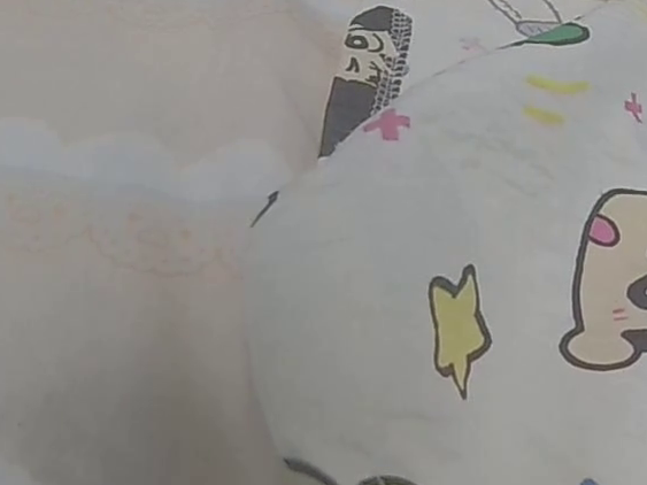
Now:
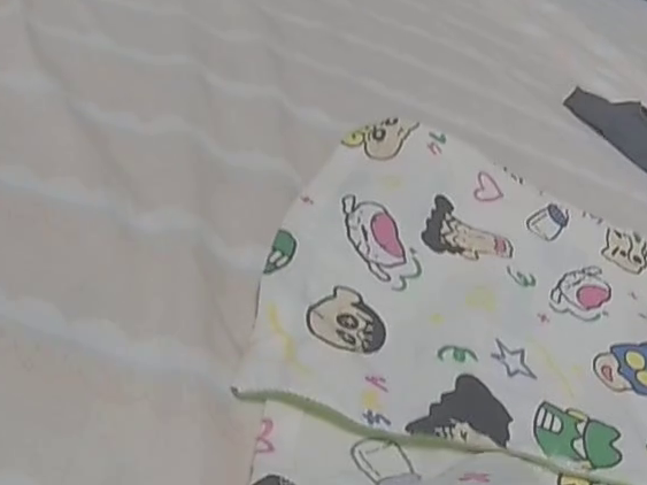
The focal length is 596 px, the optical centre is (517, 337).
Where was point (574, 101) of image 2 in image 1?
out of view
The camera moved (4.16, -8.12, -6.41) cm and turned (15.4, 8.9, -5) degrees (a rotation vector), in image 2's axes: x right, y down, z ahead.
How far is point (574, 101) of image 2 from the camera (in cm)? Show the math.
Match in image 1: out of view, so can't triangulate
Depth by eye: about 59.2 cm
